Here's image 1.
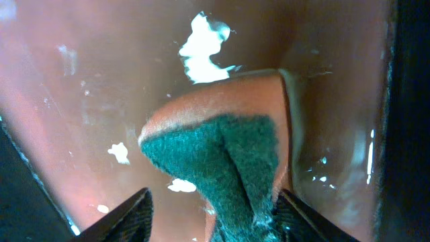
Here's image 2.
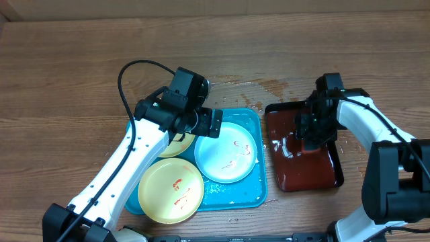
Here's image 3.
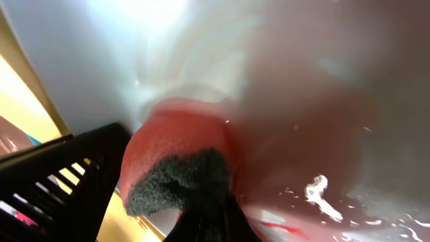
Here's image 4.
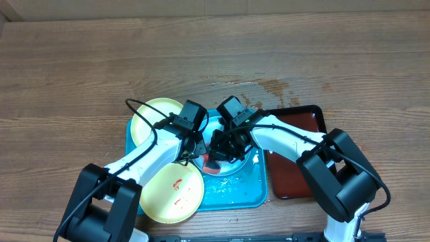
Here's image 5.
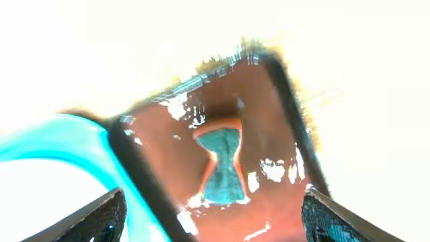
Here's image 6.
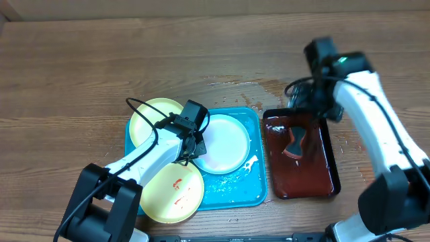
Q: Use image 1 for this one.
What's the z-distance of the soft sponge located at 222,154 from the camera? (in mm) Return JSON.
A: {"estimate_mm": 82}
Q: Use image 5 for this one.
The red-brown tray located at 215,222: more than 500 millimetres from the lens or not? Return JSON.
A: {"estimate": false}
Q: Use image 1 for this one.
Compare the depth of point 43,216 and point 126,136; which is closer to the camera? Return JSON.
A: {"estimate": "point 126,136"}
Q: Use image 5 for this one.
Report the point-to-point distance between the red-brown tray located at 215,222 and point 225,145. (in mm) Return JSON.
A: {"estimate_mm": 108}
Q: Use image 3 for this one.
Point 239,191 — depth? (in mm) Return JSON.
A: {"estimate_mm": 102}
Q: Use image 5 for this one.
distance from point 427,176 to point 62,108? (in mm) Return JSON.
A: {"estimate_mm": 441}
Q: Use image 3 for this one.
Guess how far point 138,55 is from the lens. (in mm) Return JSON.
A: {"estimate_mm": 83}
